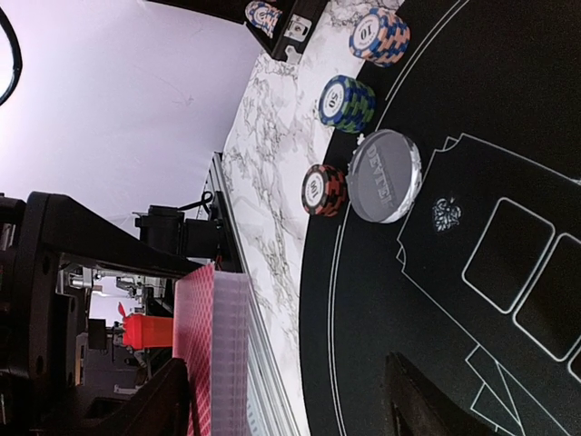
Query: Find x, y, z, in cm, such that the deck is at the fingertip point plus (x, y, z) along the camera axes x right, y down, z forward.
Result: (-2.2, -0.9, -0.5)
Query: Taking the point where the gripper's fingers meet when closed as the origin, give the x, y, z location of the grey dealer button in cm along the camera axes, x right, y down, z forward.
Result: (6.3, -7.7, 9.3)
